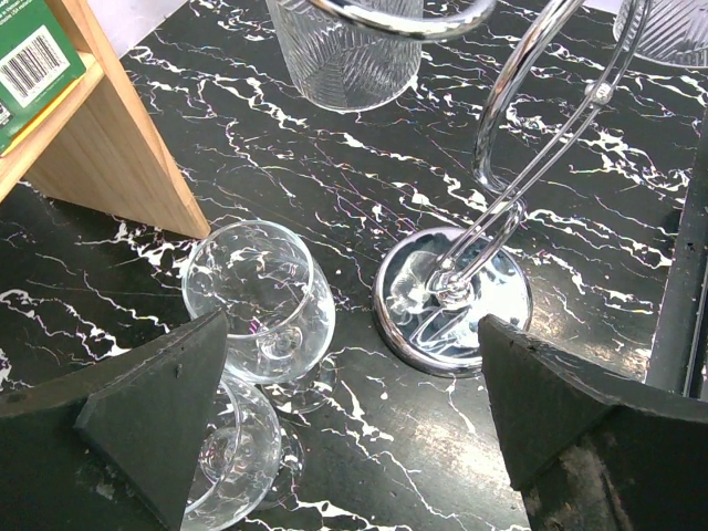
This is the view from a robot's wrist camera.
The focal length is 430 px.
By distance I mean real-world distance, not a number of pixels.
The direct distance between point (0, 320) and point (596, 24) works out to 80.0 cm.
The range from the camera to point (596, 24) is 59.5 cm.
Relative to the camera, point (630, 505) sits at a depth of 6.9 cm.
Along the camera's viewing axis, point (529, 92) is 53.7 cm out.
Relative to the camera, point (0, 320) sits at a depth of 40.3 cm.
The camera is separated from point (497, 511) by 33.0 cm.
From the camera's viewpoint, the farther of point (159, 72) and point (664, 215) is point (159, 72).
